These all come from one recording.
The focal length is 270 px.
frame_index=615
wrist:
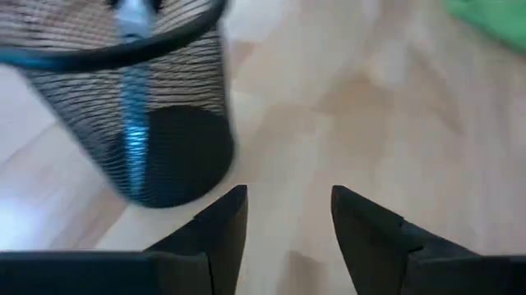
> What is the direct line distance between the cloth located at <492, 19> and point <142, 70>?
0.330 meters
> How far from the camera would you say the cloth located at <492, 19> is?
0.260 meters
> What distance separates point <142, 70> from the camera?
0.092 meters
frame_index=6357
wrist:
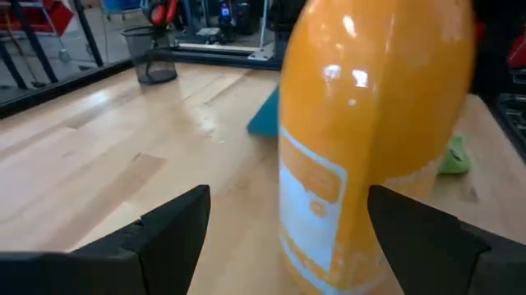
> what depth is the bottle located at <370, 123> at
0.102 meters
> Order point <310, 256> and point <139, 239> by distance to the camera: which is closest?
Point <139, 239>
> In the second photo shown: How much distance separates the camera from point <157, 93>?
0.501 meters
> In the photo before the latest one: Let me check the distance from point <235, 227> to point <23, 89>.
0.238 meters
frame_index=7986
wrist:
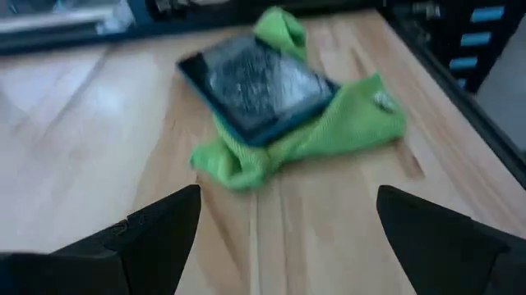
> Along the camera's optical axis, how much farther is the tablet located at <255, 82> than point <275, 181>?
0.057 meters
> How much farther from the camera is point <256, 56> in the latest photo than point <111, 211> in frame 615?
0.163 meters
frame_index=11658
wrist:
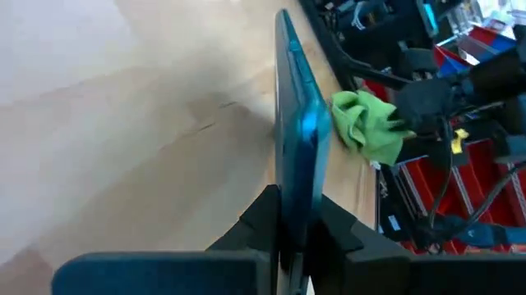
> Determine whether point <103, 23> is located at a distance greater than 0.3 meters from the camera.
No
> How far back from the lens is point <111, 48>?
0.141 meters
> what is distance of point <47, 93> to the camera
0.109 meters
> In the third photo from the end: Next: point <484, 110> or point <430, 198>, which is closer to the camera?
Point <430, 198>
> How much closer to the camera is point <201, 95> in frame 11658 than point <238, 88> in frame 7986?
0.085 meters
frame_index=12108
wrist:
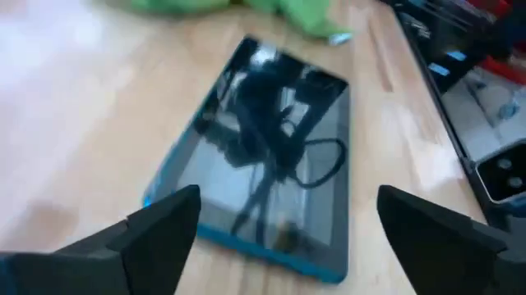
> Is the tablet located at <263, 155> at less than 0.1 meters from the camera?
No
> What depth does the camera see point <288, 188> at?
0.166 meters
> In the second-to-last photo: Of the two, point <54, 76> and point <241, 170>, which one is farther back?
Point <241, 170>
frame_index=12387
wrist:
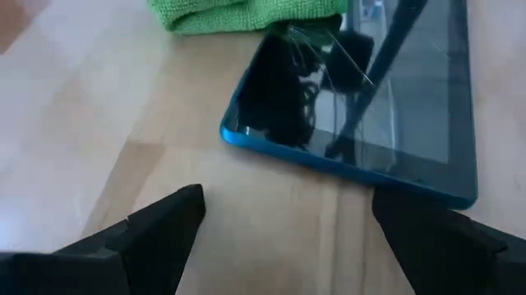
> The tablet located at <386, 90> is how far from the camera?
0.123 meters
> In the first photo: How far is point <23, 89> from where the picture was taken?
0.211 meters
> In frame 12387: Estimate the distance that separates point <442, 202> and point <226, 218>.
0.085 meters
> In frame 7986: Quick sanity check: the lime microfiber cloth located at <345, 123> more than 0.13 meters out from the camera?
Yes
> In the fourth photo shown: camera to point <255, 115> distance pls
0.242 meters
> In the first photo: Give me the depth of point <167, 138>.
0.118 meters
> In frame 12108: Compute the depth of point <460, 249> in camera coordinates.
0.067 meters
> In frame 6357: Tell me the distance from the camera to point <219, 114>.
0.424 meters
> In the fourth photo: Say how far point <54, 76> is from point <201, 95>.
0.088 meters
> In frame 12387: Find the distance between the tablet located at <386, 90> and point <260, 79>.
0.058 meters
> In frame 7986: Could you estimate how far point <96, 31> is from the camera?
0.426 meters
